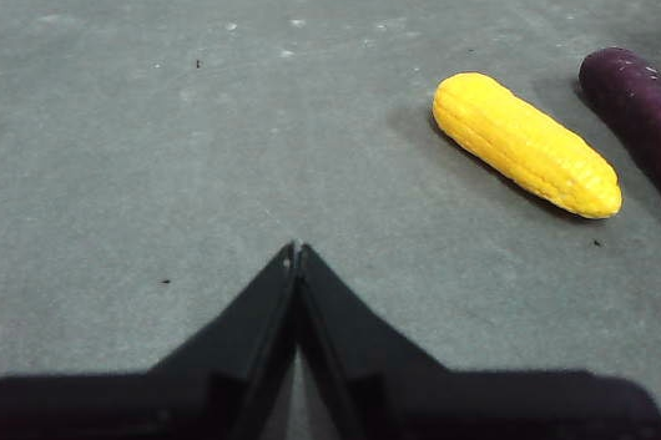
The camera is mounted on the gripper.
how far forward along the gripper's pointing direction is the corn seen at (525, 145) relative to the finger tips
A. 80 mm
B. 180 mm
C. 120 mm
B. 180 mm
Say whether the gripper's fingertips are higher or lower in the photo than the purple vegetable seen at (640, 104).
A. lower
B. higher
A. lower
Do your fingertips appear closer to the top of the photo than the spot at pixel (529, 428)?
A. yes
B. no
A. yes
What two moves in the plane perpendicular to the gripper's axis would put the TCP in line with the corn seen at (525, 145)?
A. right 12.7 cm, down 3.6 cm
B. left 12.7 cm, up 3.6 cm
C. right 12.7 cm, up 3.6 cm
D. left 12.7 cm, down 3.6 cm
A. right 12.7 cm, down 3.6 cm
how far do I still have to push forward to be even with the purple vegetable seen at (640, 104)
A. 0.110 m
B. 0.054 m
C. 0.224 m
C. 0.224 m
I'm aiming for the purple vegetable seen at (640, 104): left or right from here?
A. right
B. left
A. right
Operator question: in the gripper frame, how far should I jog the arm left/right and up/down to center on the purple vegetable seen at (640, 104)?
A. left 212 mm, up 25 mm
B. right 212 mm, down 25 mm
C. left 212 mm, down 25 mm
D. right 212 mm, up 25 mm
B. right 212 mm, down 25 mm
